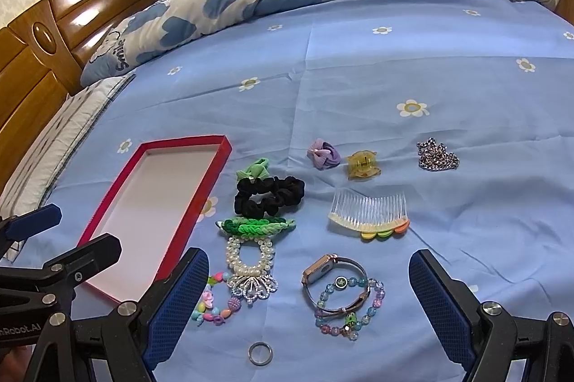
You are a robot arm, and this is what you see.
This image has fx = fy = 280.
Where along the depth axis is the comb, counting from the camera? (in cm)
29.6 cm.

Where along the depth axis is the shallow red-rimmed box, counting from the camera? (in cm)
36.5 cm.

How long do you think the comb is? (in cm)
8.9 cm.

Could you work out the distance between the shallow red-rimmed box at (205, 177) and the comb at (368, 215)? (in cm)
22.1 cm.

